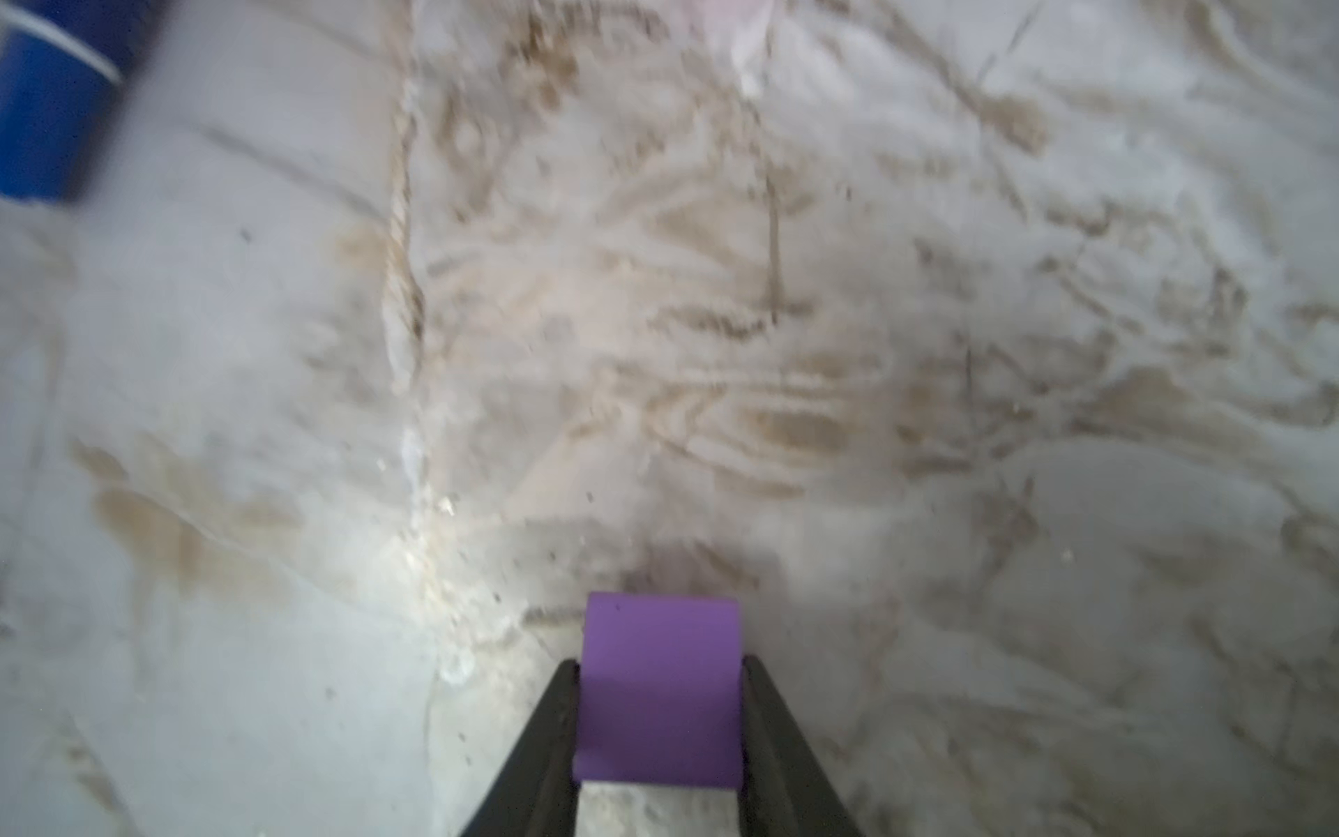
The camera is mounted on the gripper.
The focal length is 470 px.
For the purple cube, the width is 2.8 cm.
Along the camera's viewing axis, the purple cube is 8.4 cm out.
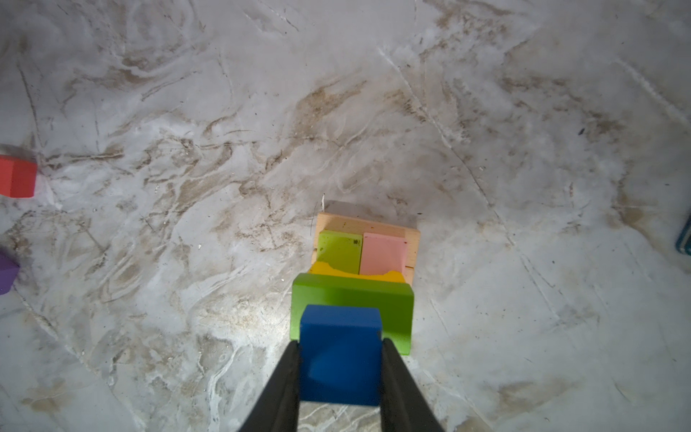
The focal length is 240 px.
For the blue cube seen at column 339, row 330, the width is 2.8 cm.
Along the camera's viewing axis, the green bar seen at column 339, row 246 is 16.1 cm out.
